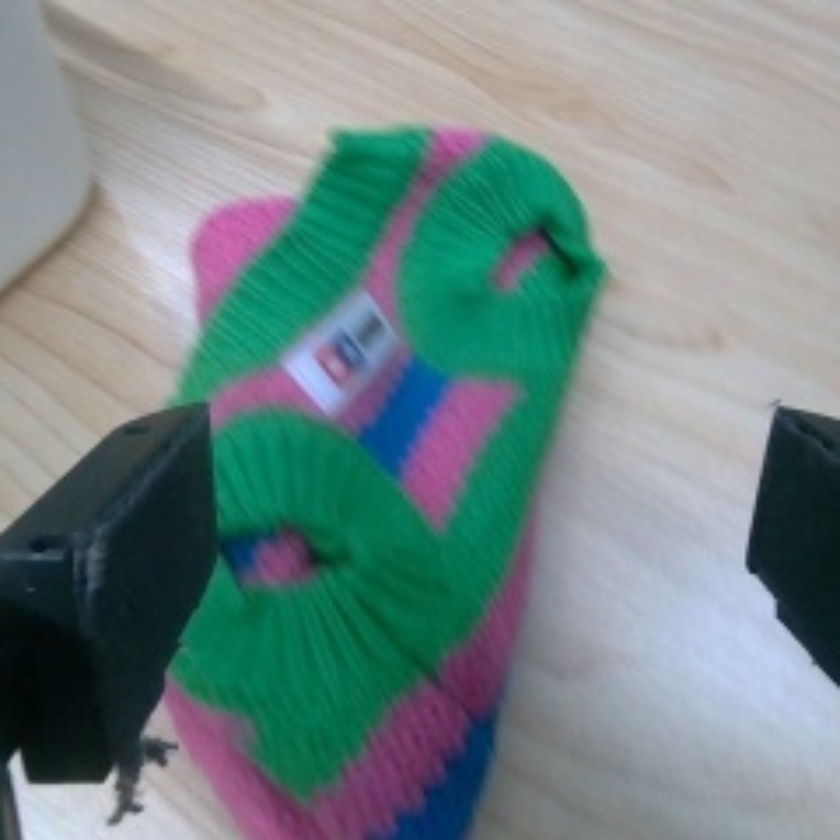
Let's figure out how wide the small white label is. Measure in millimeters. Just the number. 17
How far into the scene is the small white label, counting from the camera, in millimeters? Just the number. 162
